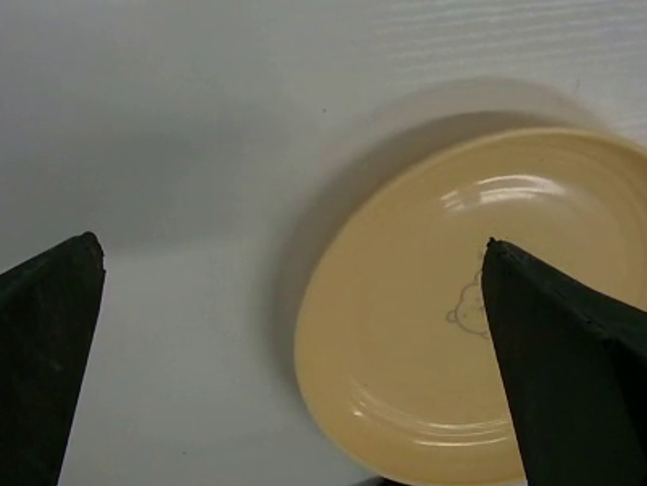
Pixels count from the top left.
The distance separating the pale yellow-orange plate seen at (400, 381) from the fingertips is 193 millimetres.
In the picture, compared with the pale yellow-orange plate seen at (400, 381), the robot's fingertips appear higher.
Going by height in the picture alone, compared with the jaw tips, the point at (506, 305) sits lower.
